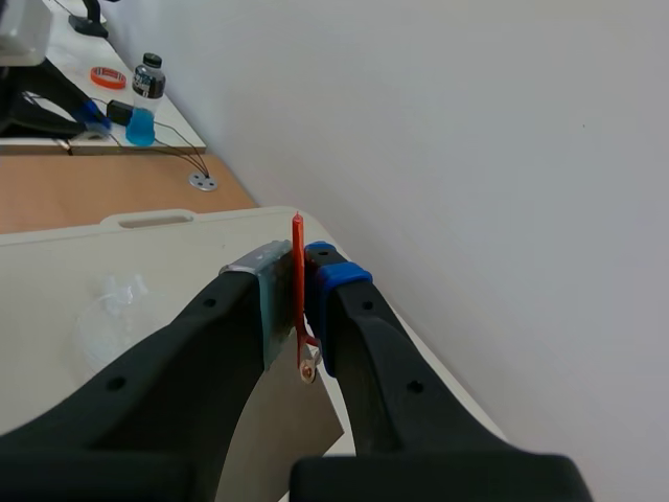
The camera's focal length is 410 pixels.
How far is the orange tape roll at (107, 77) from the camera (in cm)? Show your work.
Real span ~ 9.6 cm
Opposite edges: (90, 78), (125, 78)
Span in pixels = 125 - 90 = 35 px
Depth = focal length * real span / span in pixels = 410 * 9.6 / 35 = 112.5 cm
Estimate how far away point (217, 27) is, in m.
1.06
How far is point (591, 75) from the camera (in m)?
0.53
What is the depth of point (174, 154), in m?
1.08
